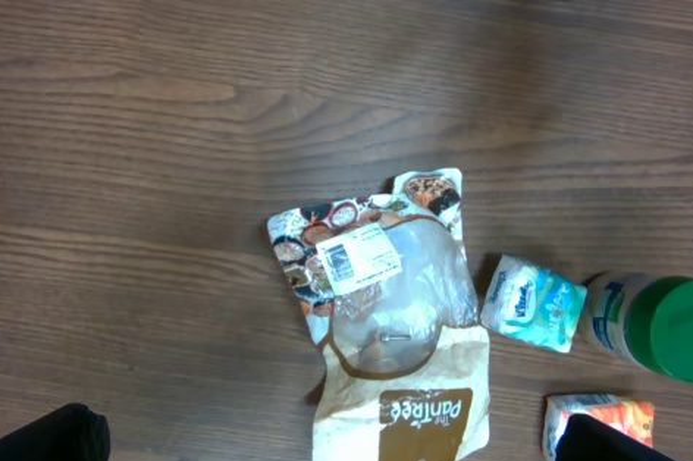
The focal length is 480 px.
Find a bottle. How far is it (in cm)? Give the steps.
Location: (668, 322)
Edges: (657, 372), (676, 276)
Span in the image = sqrt((676 - 657)^2 + (372 - 276)^2) = 98 px
True span: about 6.2 cm
Depth = focal length * true span / span in the image = 480 * 6.2 / 98 = 30.4 cm
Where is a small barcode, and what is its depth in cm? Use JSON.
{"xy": [342, 270], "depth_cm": 31.5}
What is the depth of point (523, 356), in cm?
37.7
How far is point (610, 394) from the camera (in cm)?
38.2
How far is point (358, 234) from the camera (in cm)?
31.8
